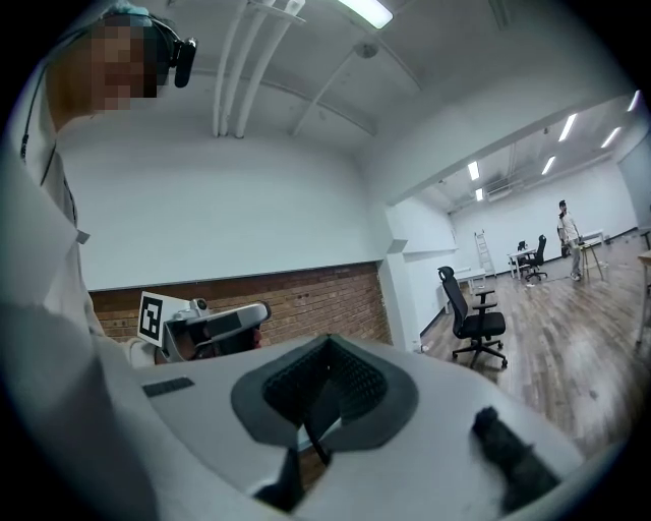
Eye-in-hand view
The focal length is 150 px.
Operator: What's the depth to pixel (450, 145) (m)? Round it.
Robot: 1.15
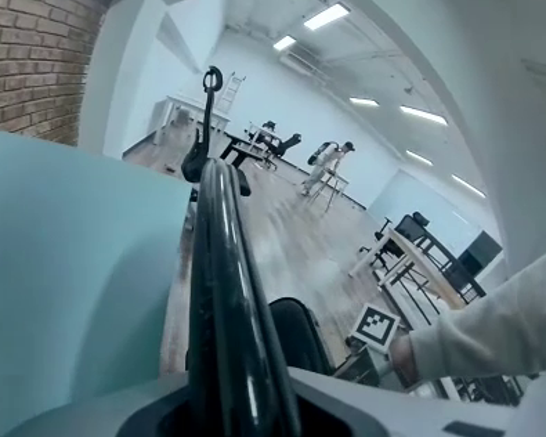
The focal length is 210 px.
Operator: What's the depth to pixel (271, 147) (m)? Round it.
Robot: 5.38
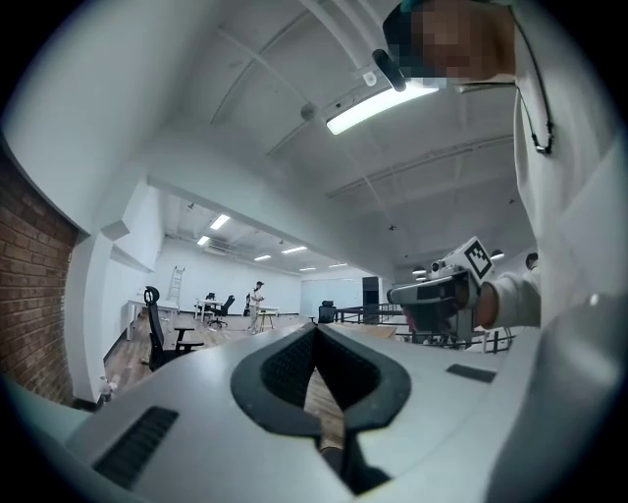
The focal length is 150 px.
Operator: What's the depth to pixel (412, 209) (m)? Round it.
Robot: 3.52
